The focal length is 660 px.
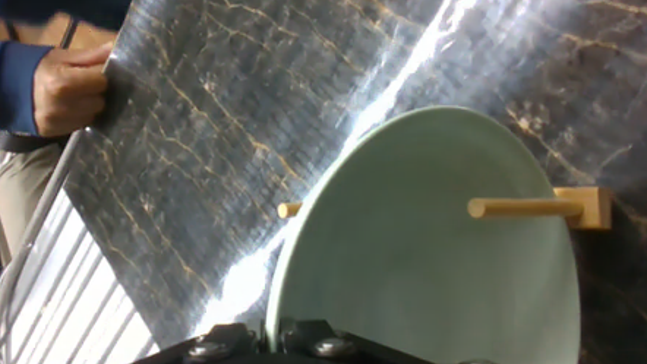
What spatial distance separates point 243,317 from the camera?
566mm

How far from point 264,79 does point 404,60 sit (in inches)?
5.41

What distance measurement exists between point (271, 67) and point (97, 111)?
9.72 inches

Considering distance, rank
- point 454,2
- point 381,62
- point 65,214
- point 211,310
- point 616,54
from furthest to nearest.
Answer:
point 65,214
point 211,310
point 381,62
point 454,2
point 616,54

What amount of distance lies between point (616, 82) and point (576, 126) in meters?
0.032

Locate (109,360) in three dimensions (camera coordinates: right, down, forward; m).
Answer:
(-0.227, 0.189, 0.700)

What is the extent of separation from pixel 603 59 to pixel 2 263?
0.962 m

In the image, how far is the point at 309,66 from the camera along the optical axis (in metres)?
0.514

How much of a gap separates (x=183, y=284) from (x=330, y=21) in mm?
284

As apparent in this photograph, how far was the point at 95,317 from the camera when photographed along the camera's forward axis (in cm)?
71.7

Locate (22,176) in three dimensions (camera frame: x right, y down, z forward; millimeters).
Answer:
(-650, -12, 1397)

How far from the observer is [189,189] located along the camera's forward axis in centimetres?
61.1

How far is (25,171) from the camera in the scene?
1.420 metres

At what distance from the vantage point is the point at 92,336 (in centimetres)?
72.2

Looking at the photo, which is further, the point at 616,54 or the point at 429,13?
the point at 429,13

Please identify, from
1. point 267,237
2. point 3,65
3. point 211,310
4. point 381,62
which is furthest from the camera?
point 3,65

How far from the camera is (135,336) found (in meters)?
0.670

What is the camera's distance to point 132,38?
0.666m

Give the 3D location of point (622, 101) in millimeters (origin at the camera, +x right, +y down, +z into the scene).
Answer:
(162, -44, 370)

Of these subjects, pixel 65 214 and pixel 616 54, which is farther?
pixel 65 214

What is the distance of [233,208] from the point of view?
0.573 meters

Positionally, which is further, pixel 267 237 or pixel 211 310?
pixel 211 310
